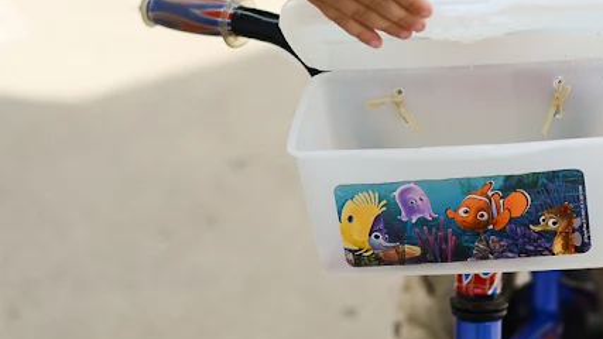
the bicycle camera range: 107.1 cm
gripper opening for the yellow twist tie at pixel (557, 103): 0.5 cm
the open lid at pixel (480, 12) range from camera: 91.0 cm
